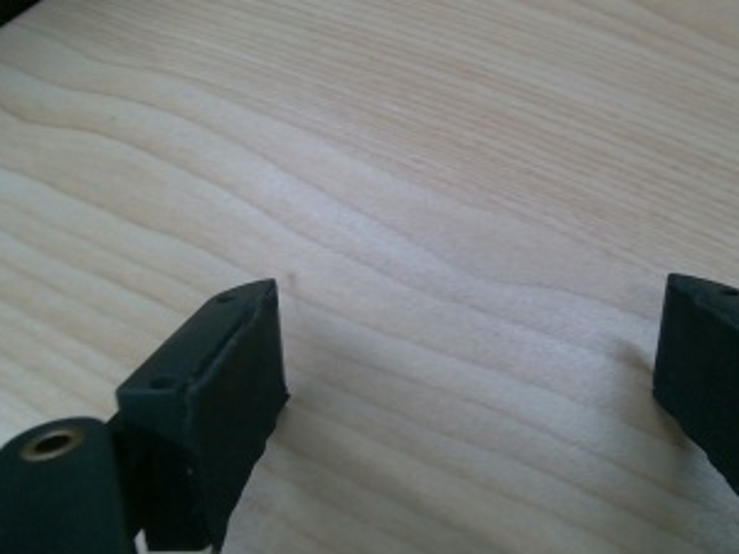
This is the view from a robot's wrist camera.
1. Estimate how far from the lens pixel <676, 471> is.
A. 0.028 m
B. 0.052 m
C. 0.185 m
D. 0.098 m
D.
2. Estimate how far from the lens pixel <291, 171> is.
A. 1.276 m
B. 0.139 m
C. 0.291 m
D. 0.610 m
B.
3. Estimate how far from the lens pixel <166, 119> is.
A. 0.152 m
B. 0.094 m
A.
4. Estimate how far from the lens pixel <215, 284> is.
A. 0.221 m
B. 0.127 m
B.
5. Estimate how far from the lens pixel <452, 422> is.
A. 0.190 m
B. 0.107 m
B.
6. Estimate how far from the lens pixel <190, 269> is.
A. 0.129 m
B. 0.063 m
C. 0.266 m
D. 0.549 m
A.
